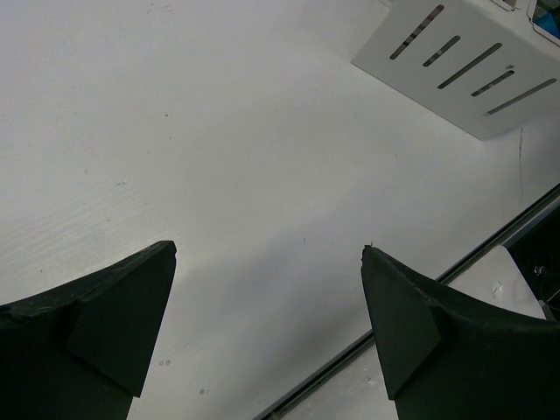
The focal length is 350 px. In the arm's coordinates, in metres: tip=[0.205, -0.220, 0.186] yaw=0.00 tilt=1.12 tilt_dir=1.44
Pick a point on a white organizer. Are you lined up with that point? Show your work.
White organizer: pixel (471, 60)
Where the gripper would land if lowered vertically: (223, 271)
Gap right in the picture ~ 0.210 m
Gap up in the picture ~ 0.195 m
Picture right, in the arm's axes = (cos(yaw), sin(yaw)) = (cos(0.00), sin(0.00)) = (1.000, 0.000)
Picture up, in the arm's axes = (-sin(yaw), cos(yaw)) = (0.000, 1.000)
Move = gap right * picture right + gap up * picture up = 0.210 * (1.000, 0.000) + 0.195 * (0.000, 1.000) = (0.210, 0.195) m
Target = tip + move = (0.205, -0.220) + (0.210, 0.195) = (0.415, -0.025) m
Length of the move = sqrt(0.210**2 + 0.195**2) = 0.287 m
Lined up (within 0.02 m)? 0.287 >= 0.02, so no
